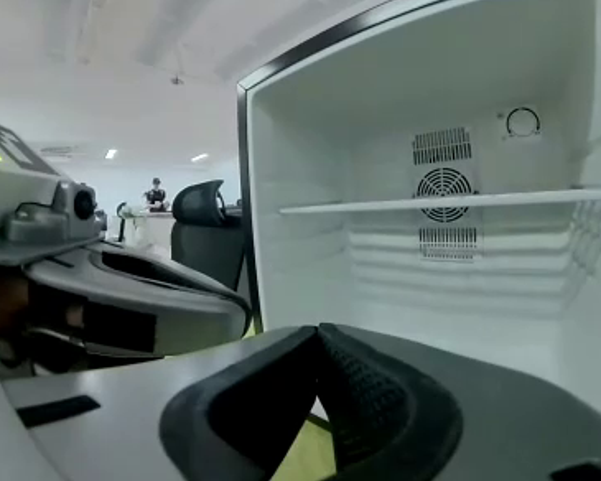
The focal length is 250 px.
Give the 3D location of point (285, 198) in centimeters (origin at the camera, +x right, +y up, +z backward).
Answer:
(-2.1, 5.7, -33.7)

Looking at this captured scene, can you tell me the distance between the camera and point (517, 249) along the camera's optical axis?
10.76 inches

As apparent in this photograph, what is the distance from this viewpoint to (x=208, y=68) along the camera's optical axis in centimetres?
312.2

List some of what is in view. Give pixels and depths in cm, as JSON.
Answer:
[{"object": "white shelf", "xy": [456, 201], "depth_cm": 19.2}]

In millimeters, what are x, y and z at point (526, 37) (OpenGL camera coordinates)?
(197, 172, -121)

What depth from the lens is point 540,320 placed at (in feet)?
0.85

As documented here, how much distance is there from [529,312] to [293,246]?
13.97 inches

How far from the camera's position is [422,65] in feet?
0.66

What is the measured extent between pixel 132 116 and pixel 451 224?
15.153ft

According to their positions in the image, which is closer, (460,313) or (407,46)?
(407,46)

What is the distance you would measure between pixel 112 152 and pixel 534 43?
503.3 centimetres

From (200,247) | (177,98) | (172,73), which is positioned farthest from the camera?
(177,98)

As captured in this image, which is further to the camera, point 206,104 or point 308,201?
point 206,104

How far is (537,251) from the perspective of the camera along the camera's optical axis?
0.835 feet

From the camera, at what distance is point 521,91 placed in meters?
0.21

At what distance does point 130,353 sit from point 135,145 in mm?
4780

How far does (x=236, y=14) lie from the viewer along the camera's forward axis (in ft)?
7.53

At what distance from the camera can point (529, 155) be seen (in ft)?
0.78
